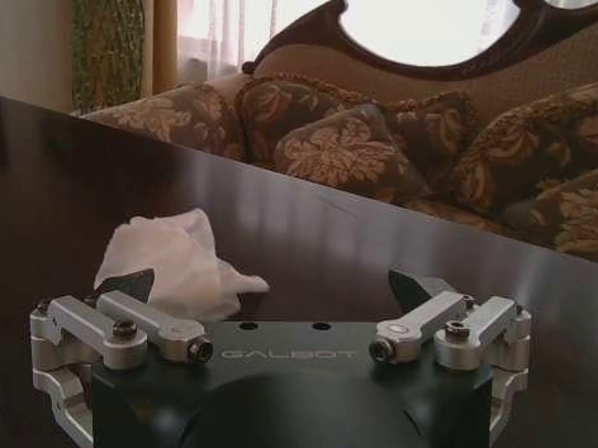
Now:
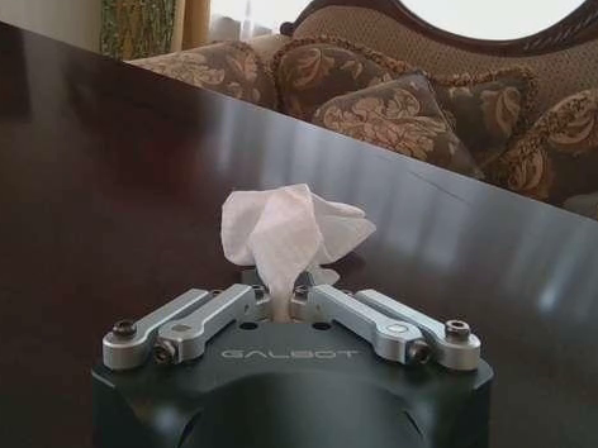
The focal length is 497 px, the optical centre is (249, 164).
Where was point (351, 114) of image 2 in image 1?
[309, 144]
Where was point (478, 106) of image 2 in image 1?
[423, 128]
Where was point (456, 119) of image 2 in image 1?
[406, 141]
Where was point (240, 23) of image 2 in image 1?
[206, 63]
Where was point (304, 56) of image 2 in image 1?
[264, 93]
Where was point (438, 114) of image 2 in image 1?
[388, 138]
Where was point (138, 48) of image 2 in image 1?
[110, 95]
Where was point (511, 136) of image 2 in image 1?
[456, 152]
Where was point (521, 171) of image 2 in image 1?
[466, 184]
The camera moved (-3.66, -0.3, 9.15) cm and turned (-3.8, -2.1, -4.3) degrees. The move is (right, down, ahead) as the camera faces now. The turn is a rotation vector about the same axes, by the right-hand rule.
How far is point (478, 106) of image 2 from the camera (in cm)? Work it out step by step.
Match in image 1: (423, 128)
Lens distortion: small
Without the rotation = (423, 128) rotated by (3.8, 2.1, 4.3) degrees = (448, 108)
Shift in x = 448 − 478 = -30 px
Pixels from centre = 448 − 249 = 199 px
Depth = (focal length × move right − pixels from centre × move ahead) / shift = (497 × (-3.66) − 199 × 9.15) / (-30) = (-1819.02 − 1820.85) / (-30) = -3639.87 / (-30) = 121.3 cm
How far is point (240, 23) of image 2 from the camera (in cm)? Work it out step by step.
Match in image 1: (206, 63)
Lens distortion: small
Without the rotation = (206, 63) rotated by (3.8, 2.1, 4.3) degrees = (233, 26)
Shift in x = 233 − 240 = -7 px, too small to triangulate
Depth by eye ≈ 257.5 cm
